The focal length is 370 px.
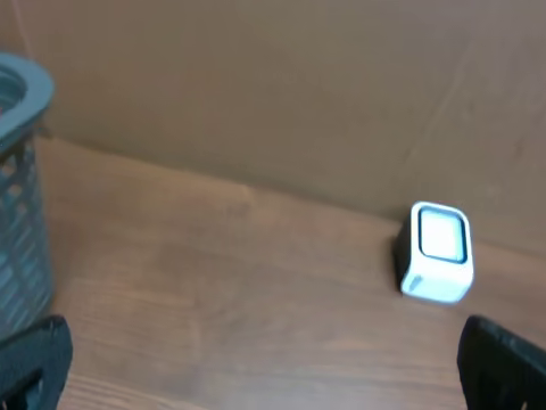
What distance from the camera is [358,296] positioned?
0.529 metres

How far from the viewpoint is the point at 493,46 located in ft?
1.540

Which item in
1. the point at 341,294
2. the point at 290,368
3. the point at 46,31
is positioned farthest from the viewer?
the point at 46,31

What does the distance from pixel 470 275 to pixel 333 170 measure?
0.843ft

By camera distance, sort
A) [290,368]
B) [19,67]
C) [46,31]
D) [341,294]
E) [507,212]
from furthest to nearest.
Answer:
[507,212]
[46,31]
[341,294]
[290,368]
[19,67]

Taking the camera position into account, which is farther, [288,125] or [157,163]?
[157,163]

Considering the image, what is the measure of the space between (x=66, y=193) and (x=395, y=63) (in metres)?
0.527

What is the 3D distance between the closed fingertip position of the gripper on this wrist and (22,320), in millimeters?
356

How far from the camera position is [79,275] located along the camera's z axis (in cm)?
47.1

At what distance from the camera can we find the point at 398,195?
64.0 centimetres

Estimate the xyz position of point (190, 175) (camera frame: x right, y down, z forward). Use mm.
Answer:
(-148, -52, 658)

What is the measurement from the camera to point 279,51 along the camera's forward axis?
522 mm

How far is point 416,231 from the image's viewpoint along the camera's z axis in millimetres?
540

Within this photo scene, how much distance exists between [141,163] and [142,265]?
0.761ft

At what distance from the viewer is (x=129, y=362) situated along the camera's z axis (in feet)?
1.321

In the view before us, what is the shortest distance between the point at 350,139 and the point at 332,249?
0.580ft

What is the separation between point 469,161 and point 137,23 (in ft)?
1.774

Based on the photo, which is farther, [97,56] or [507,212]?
[507,212]

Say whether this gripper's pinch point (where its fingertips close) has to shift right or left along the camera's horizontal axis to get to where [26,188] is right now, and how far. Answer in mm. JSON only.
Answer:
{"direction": "left", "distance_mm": 198}

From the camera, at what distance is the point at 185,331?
1.450ft

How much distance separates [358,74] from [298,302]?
1.071 feet

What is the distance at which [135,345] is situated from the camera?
41.9 centimetres

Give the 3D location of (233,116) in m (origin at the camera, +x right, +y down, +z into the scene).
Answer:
(-0.064, -0.144, 0.601)

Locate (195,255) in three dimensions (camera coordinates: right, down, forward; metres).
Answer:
(-0.112, 0.073, 0.529)

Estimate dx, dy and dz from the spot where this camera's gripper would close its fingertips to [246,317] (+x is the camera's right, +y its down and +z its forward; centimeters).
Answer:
(-3.0, 11.0, 37.8)

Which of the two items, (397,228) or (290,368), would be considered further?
(397,228)

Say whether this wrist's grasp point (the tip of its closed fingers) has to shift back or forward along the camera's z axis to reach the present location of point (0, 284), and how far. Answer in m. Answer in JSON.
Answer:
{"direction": "forward", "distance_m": 0.199}
